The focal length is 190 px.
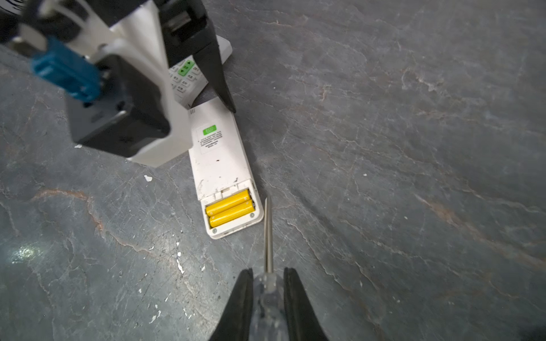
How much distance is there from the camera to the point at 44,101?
0.281 m

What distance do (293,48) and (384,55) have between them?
10.8cm

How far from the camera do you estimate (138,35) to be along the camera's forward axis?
4.44 inches

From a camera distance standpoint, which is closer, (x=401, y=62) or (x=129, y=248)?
(x=129, y=248)

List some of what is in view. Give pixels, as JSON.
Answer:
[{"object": "screwdriver", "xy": [268, 236]}]

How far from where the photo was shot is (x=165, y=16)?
4.81 inches

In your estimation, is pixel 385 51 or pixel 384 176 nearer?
pixel 384 176

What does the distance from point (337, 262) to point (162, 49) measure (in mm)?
192

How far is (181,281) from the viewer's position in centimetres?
17.5

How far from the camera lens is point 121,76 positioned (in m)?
0.079

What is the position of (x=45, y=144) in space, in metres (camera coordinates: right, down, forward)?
(-0.294, -0.031, 0.253)

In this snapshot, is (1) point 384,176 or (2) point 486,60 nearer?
(1) point 384,176

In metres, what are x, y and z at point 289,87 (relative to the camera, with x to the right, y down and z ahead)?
(0.026, -0.091, 0.227)

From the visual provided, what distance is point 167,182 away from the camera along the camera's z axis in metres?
0.209

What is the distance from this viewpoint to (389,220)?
167 millimetres

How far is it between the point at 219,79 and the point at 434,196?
0.212m

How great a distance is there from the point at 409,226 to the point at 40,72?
23.5 centimetres

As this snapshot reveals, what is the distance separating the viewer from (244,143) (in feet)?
0.689
